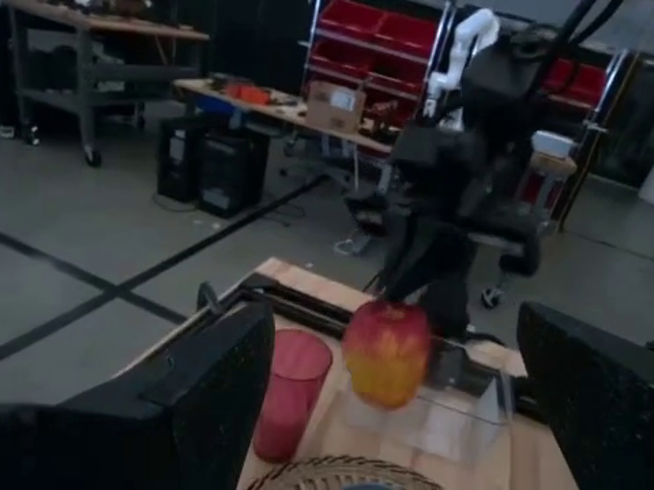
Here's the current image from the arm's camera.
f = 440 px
Input: The point at [642, 467] or the point at [36, 49]: which one is nearer the camera? Answer in a sentence.
Output: Of the point at [642, 467] and the point at [36, 49], nearest the camera position is the point at [642, 467].
Input: delta depth the point at [121, 285] vs the point at [44, 388]? Answer in a sentence.
Output: Compared with the point at [44, 388], the point at [121, 285] is farther from the lens by 0.65 m.
Input: Is the distance from the camera to the point at [556, 161] smaller than the distance from the camera to the point at [64, 331]? (yes/no)
Output: No.
Input: Depth reading at the point at [74, 302]? Answer in a sentence.
Output: In this image, the depth of the point at [74, 302] is roughly 2.12 m.
Input: Based on this photo, what's the distance between the point at [121, 285] and the point at [556, 161]? Answer in a sentence.
Output: The point at [121, 285] and the point at [556, 161] sit about 2.37 m from each other.
Input: distance the point at [64, 331] and the point at [74, 302]
Answer in a sentence.
Output: Measured point to point, the point at [64, 331] and the point at [74, 302] are 0.21 m apart.
